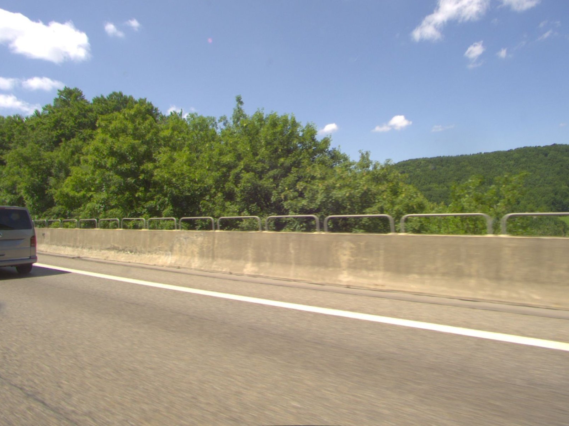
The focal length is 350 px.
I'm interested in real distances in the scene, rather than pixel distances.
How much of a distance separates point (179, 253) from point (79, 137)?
47661 mm

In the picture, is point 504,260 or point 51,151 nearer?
point 504,260

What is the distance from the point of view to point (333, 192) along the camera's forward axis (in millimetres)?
13578

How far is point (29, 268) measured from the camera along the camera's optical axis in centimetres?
1047

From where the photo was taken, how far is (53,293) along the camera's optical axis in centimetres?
745

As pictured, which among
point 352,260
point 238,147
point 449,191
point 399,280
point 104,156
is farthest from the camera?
point 104,156

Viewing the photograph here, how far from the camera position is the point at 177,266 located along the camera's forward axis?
446 inches

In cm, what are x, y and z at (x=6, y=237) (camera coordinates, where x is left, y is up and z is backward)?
(707, -60, -925)

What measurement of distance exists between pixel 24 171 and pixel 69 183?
17873 mm

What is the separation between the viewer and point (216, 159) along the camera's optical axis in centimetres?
1881

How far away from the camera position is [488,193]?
16458 mm

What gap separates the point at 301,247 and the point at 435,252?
10.5ft

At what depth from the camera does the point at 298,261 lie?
342 inches

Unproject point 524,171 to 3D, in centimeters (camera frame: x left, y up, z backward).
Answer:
(-1265, 210, -1790)

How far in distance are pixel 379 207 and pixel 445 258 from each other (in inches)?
256

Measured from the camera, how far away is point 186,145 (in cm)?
3030

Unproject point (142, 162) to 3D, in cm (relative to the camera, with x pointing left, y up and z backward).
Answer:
(894, 305, -2250)

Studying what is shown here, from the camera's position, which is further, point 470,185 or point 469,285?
point 470,185

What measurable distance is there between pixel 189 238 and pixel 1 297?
16.2ft

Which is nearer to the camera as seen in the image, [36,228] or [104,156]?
[36,228]

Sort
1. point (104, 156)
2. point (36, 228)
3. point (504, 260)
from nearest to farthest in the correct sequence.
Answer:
point (504, 260), point (36, 228), point (104, 156)

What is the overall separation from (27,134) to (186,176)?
38.0 meters

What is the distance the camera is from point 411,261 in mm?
7046
